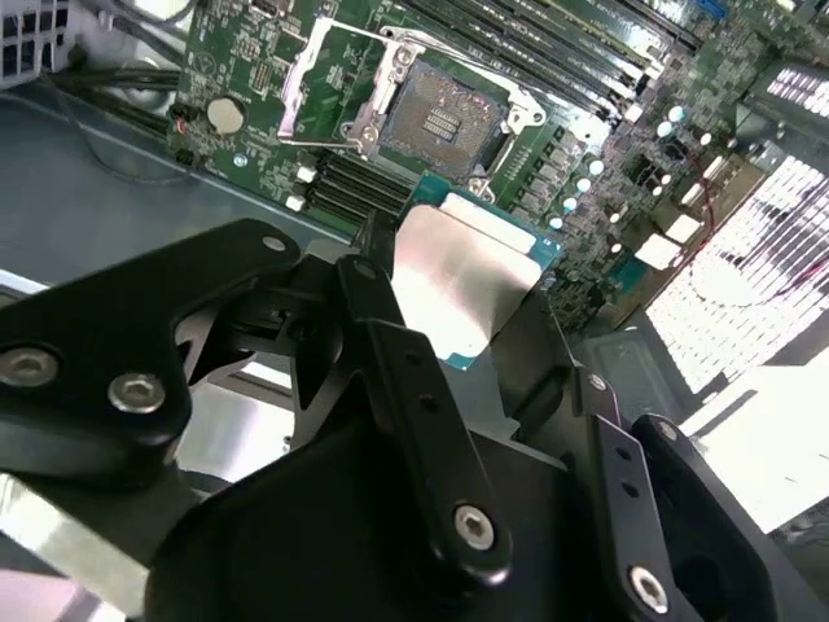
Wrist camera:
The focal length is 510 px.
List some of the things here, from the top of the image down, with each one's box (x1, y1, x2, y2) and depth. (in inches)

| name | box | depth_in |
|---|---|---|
| green computer motherboard | [170, 0, 829, 330] | 11.5 |
| black RAM slot | [449, 0, 626, 93] | 10.9 |
| black RAM slot | [405, 0, 606, 113] | 10.5 |
| black RAM slot | [495, 0, 648, 75] | 10.4 |
| black RAM slot | [403, 0, 600, 111] | 10.3 |
| metal CPU socket | [380, 61, 508, 180] | 11.5 |
| black RAM slot | [324, 154, 412, 201] | 12.3 |
| black RAM slot | [325, 165, 411, 207] | 12.6 |
| black RAM slot | [324, 168, 405, 216] | 12.6 |
| black RAM slot | [319, 176, 400, 216] | 12.6 |
| black RAM slot | [313, 179, 378, 216] | 12.5 |
| black RAM slot | [308, 192, 367, 224] | 12.6 |

